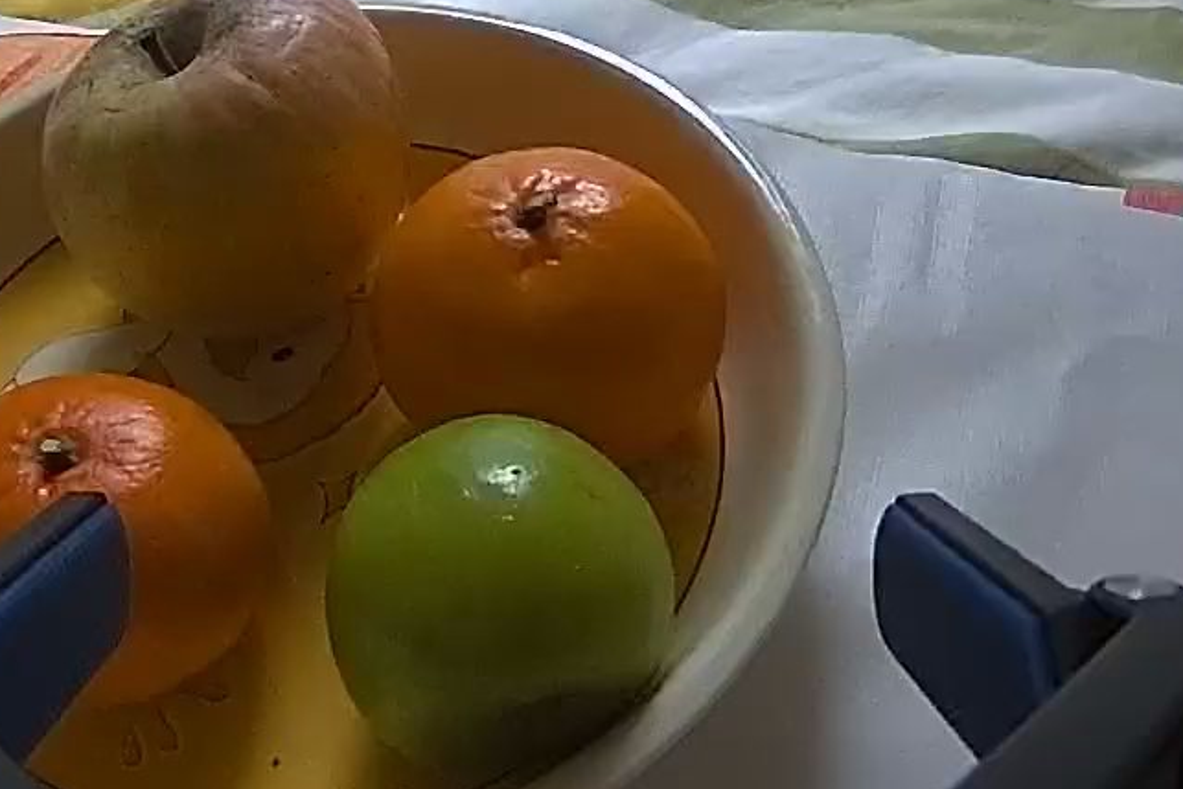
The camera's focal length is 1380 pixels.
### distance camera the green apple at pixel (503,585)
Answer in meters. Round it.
0.16 meters

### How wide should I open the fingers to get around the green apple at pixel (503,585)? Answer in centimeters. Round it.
4 centimeters

